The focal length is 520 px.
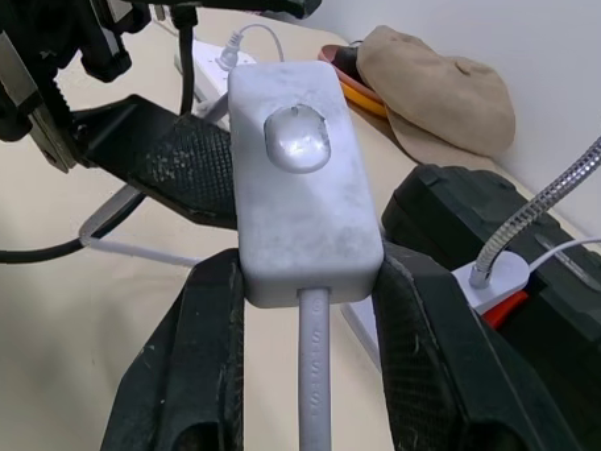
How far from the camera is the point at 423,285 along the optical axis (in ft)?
0.263

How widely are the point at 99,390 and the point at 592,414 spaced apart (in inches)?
10.89

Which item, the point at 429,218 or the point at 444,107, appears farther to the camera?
the point at 444,107

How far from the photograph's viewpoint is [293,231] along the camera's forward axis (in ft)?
0.309

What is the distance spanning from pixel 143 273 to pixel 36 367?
0.075 meters

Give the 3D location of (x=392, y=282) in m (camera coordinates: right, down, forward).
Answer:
(0.015, 0.009, 0.086)

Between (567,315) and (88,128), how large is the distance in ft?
0.972

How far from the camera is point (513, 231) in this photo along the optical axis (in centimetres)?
28.7

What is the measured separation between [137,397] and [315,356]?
0.032 m

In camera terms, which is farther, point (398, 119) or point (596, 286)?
point (398, 119)

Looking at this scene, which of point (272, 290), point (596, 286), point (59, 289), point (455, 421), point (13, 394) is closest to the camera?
point (455, 421)

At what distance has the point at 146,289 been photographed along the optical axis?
10.28 inches

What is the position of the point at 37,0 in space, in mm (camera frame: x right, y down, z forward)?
(-65, -55, 121)

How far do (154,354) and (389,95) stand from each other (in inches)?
23.46

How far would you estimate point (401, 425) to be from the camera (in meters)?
0.079

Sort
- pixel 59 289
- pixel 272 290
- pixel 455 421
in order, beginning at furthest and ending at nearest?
pixel 59 289 → pixel 272 290 → pixel 455 421

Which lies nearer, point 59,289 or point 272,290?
point 272,290

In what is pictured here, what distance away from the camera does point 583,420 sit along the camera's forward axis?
0.321m

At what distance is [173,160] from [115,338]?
4.87 inches

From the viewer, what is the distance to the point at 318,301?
3.57 inches

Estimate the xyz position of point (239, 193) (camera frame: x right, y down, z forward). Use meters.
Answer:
(-0.012, -0.006, 0.099)

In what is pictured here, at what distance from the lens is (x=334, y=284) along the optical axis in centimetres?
9.3

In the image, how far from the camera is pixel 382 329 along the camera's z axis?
0.295 feet
